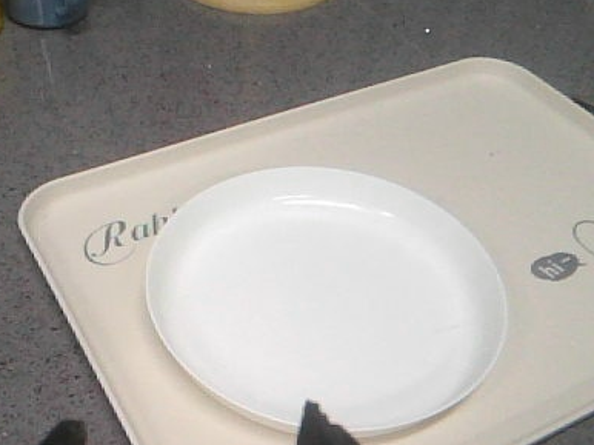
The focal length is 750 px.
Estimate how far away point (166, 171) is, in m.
0.474
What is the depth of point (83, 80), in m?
0.545
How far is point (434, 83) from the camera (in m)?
0.544
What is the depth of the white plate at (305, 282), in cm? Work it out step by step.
Real span ~ 18.2 cm
Opposite edges: (147, 285), (506, 315)
Span in pixels = sqrt((506 - 147)**2 + (315 - 285)**2) = 360 px
Depth = focal length * real span / span in pixels = 750 * 18.2 / 360 = 37.9 cm
